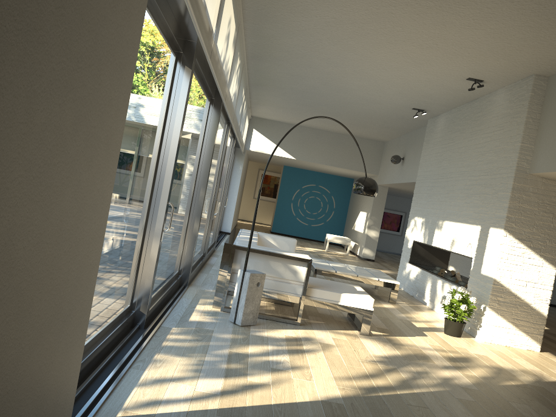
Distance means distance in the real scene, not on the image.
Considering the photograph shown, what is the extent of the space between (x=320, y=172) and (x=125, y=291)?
537 inches

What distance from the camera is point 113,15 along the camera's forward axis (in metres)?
1.76

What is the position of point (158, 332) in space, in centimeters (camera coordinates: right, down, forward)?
(-90, 93, 403)

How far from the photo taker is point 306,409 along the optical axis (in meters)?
3.10

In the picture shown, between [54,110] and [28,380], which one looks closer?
[54,110]

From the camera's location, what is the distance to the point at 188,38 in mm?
4010

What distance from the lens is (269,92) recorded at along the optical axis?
10004 mm

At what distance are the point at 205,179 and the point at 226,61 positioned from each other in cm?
133

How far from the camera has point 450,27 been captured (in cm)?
511

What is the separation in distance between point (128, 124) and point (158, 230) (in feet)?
3.98

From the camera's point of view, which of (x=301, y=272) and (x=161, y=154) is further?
(x=301, y=272)

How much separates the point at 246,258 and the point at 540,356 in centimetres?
355

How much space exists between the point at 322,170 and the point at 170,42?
12.7m

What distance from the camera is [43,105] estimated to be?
1351 millimetres

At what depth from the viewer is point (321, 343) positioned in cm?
465

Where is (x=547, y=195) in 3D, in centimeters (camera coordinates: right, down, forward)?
(303, -14, 607)

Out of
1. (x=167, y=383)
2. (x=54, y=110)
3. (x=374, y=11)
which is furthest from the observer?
(x=374, y=11)

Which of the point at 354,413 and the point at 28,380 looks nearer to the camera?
the point at 28,380

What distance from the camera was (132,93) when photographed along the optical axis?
300 centimetres

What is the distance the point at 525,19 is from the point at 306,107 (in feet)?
21.2

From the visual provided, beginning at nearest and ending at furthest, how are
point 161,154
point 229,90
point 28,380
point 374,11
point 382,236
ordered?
1. point 28,380
2. point 161,154
3. point 374,11
4. point 229,90
5. point 382,236

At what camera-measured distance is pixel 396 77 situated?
23.9ft

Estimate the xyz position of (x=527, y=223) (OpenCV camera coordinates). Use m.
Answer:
(2.80, 0.17, 6.07)
